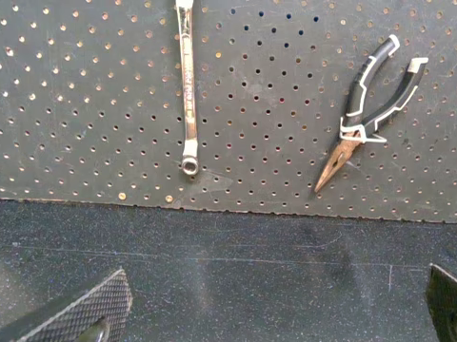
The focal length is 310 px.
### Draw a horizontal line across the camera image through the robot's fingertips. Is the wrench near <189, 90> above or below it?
above

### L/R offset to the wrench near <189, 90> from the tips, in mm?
94mm to the left

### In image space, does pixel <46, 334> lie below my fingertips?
yes

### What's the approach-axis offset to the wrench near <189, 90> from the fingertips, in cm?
22.8cm

